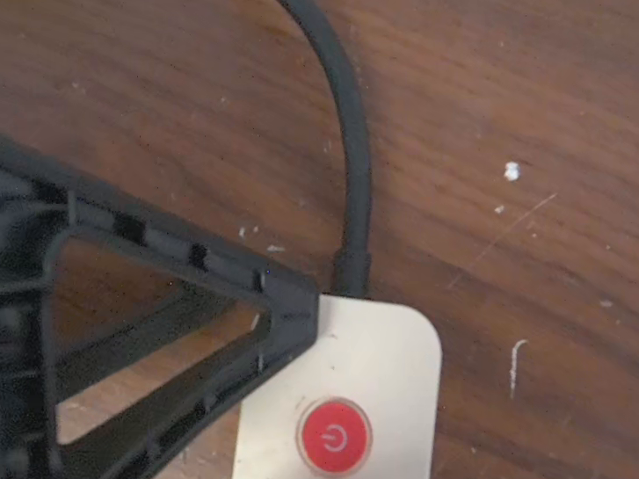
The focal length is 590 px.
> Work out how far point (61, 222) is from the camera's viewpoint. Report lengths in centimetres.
around 9.5 centimetres
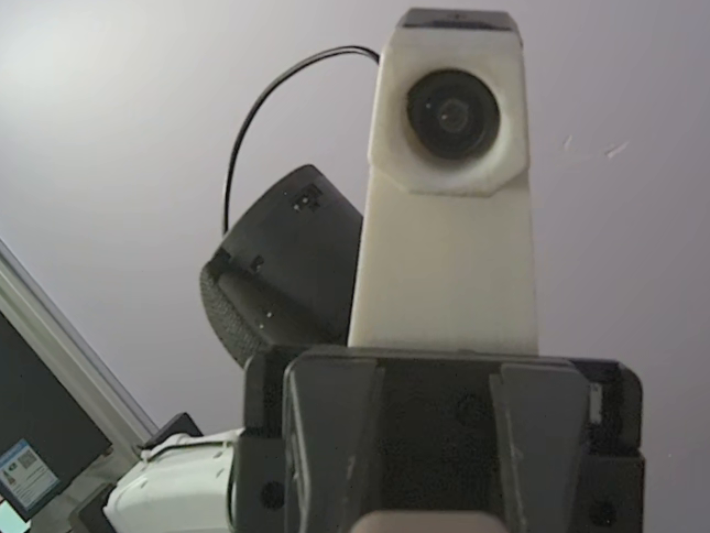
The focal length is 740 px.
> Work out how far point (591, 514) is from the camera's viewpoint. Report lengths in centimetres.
around 18.8 centimetres
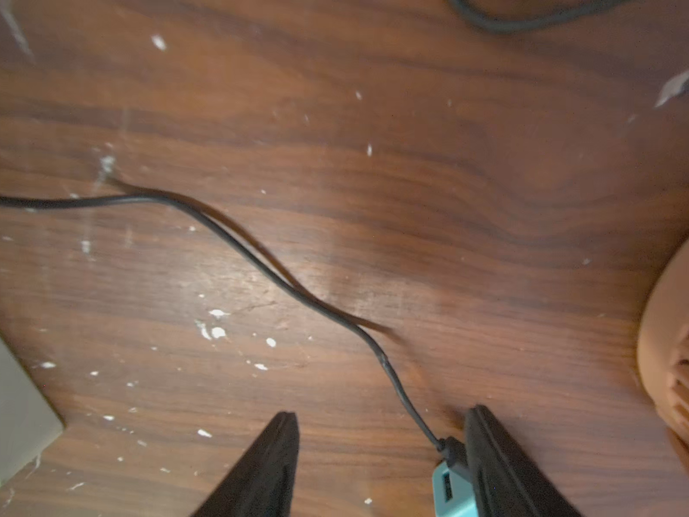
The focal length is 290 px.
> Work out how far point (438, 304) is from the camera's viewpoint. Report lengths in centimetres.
around 11.8 centimetres
